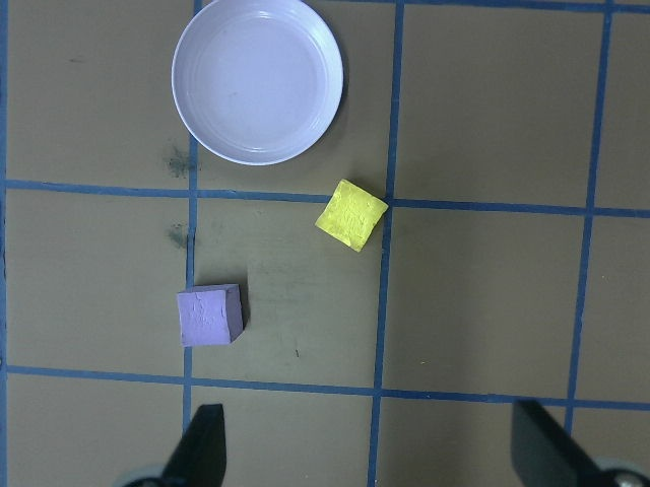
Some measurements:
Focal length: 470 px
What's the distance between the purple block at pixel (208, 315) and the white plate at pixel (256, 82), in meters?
0.279 m
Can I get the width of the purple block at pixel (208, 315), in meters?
0.070 m
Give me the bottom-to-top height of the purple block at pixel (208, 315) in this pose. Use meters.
0.060 m
